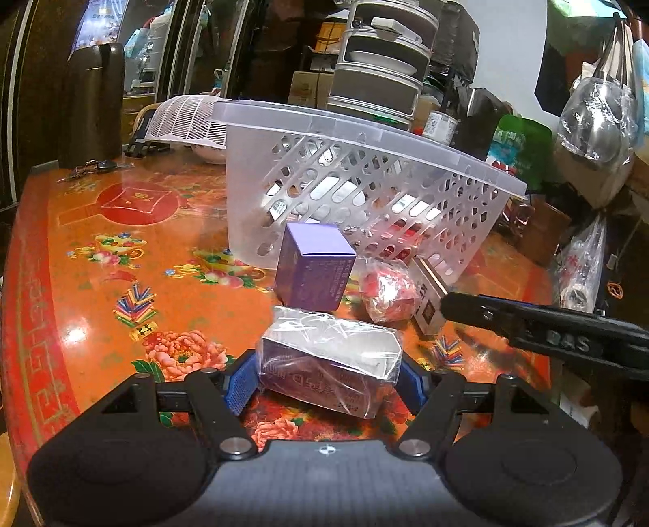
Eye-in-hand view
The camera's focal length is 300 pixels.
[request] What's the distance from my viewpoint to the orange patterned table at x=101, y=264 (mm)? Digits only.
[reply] 210
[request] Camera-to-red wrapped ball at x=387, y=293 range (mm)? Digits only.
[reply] 209
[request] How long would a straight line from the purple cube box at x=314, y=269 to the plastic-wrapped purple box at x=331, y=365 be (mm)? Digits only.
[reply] 79
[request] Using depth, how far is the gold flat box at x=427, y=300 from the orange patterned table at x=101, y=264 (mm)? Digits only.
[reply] 271
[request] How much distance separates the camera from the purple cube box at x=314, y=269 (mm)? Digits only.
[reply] 189
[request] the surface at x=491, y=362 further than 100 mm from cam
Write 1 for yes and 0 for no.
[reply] 1
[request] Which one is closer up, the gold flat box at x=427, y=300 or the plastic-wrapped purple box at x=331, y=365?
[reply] plastic-wrapped purple box
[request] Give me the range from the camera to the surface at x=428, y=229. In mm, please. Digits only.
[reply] 250
